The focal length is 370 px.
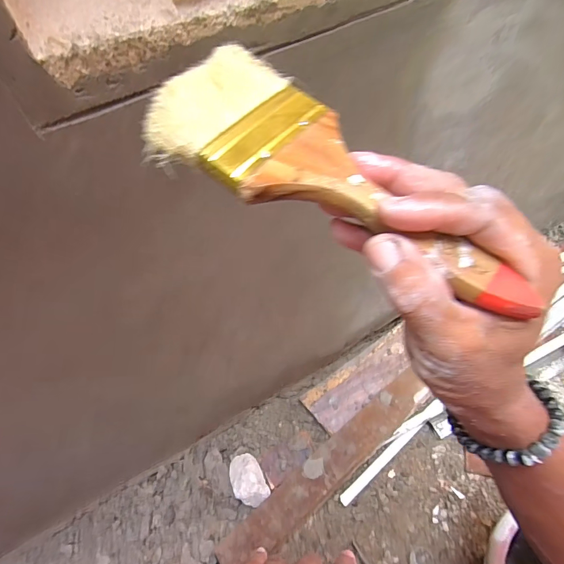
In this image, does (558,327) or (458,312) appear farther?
(558,327)

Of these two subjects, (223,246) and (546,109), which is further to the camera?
(546,109)

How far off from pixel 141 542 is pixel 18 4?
0.685 meters

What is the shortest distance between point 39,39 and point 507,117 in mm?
491

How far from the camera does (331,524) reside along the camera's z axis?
1.961 feet

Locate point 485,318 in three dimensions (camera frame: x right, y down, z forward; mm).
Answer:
(85, 15, 154)

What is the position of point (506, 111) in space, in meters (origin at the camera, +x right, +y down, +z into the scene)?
(0.271, -0.205, 0.446)

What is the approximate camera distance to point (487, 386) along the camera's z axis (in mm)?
167

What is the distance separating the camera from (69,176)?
23.4 cm

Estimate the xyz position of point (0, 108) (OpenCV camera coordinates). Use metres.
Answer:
(-0.146, -0.090, 0.191)

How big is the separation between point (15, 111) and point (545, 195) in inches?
32.72

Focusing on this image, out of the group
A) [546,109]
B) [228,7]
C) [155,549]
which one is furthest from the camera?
[155,549]

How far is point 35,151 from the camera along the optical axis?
21.4 cm

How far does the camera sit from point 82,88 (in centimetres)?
20.5

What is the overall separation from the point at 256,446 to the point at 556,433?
0.566 m

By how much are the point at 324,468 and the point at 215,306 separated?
1.190ft

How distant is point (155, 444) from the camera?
0.577 metres

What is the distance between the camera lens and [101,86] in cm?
20.9

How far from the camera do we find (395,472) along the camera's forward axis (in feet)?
2.061

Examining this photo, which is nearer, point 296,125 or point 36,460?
point 296,125

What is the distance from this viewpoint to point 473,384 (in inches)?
6.51

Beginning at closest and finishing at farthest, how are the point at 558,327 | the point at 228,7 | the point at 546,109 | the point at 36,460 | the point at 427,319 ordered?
1. the point at 427,319
2. the point at 228,7
3. the point at 36,460
4. the point at 546,109
5. the point at 558,327

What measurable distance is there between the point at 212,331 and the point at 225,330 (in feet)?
0.059
